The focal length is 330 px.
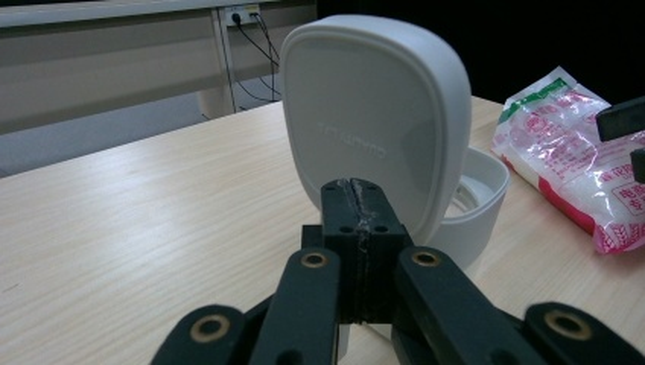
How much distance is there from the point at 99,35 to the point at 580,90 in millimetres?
1561

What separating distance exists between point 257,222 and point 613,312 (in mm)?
264

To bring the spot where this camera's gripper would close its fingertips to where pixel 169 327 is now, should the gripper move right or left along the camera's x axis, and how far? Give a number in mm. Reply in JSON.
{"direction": "left", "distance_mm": 109}

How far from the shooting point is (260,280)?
0.24m

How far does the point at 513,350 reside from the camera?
0.05 meters

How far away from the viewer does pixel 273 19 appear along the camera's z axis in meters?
1.58

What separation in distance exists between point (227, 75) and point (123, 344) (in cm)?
158.4

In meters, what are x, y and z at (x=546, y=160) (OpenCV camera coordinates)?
(0.207, -0.020, 0.300)

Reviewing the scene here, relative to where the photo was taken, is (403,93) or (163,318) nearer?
(403,93)

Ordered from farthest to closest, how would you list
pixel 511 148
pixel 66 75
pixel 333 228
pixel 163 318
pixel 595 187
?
pixel 66 75, pixel 511 148, pixel 595 187, pixel 163 318, pixel 333 228

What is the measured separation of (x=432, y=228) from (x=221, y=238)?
0.666ft

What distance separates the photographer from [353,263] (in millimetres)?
81

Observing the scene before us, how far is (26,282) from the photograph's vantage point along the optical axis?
0.24 m

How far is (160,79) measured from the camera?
4.872 ft

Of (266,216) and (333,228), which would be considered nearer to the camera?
(333,228)

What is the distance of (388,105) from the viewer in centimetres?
10.8

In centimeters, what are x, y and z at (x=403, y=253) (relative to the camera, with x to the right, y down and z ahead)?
(1.9, 1.6, 7.5)

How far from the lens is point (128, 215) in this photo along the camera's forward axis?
306mm

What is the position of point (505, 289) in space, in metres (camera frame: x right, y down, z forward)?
(0.129, 0.075, 0.228)

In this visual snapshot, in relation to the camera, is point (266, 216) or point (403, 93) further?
point (266, 216)

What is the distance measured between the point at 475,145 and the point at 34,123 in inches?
63.56

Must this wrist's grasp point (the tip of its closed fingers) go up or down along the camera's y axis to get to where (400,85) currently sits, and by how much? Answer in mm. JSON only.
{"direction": "up", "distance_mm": 35}

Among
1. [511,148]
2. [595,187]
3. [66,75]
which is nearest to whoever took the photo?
[595,187]

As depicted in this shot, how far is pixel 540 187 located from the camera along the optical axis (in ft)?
1.00

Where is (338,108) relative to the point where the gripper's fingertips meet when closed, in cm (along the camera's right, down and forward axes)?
(-0.3, -3.8, 2.7)

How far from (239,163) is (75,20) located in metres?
1.24

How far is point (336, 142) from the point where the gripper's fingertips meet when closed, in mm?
52
